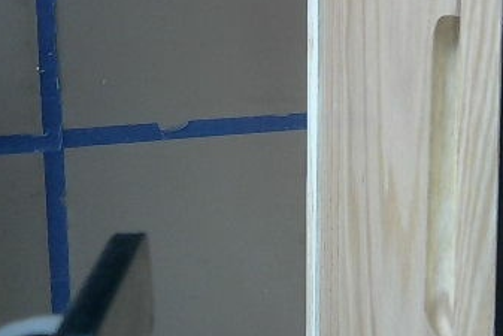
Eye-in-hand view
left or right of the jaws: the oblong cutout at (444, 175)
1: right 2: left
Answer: 1: right
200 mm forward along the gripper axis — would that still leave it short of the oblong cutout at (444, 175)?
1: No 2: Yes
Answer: 1: No
